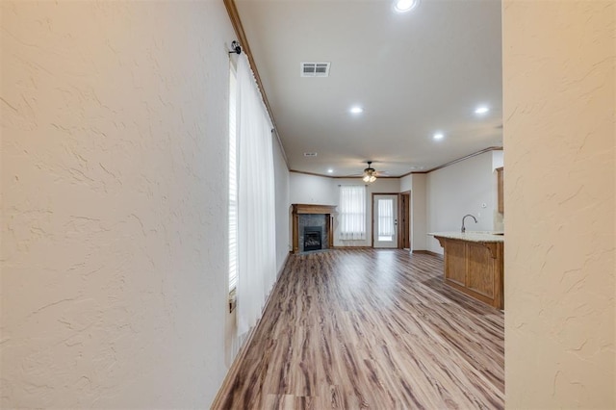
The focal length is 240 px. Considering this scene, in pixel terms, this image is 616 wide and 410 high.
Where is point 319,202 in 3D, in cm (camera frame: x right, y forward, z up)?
(38, 830, 8)

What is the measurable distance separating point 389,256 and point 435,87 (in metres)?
5.35

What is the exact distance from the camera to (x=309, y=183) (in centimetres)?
803

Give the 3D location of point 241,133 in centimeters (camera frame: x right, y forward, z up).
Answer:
(-52, 185, 56)

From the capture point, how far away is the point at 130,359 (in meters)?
0.75

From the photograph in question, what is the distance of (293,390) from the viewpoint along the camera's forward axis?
1.64 meters

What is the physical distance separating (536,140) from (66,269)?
1.20 meters

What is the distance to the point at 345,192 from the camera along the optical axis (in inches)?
351

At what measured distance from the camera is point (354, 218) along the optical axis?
8.87 meters

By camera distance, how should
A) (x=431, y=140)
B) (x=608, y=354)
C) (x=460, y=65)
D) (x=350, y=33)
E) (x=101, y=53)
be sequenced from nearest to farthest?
(x=608, y=354), (x=101, y=53), (x=350, y=33), (x=460, y=65), (x=431, y=140)

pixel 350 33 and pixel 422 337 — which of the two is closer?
pixel 350 33

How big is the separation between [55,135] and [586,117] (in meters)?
1.16

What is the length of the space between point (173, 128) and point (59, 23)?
0.49m

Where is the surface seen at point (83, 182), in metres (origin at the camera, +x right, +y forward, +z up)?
(-0.55, 0.58, 0.06)

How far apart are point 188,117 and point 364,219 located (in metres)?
8.24

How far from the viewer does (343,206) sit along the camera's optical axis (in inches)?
348

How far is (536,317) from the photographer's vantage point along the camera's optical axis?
2.11 ft

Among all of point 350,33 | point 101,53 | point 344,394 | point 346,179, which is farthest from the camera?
point 346,179

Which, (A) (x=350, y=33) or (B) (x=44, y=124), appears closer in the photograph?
(B) (x=44, y=124)

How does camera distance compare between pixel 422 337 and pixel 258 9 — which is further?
pixel 422 337

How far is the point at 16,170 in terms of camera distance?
1.47 ft

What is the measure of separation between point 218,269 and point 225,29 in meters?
1.61

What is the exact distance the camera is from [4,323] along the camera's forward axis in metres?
0.43
